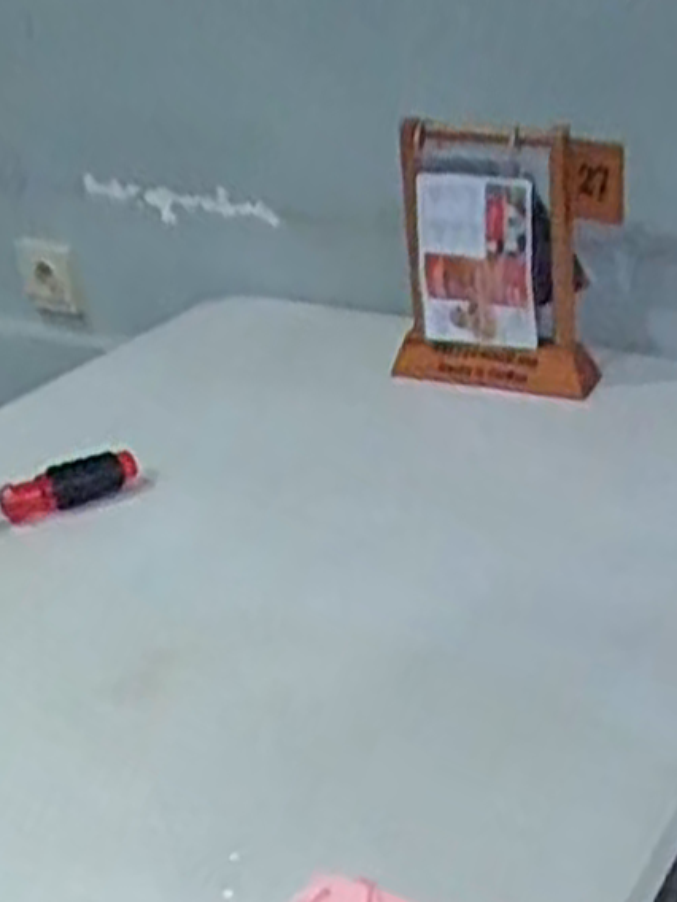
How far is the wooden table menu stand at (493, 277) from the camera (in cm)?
107.2
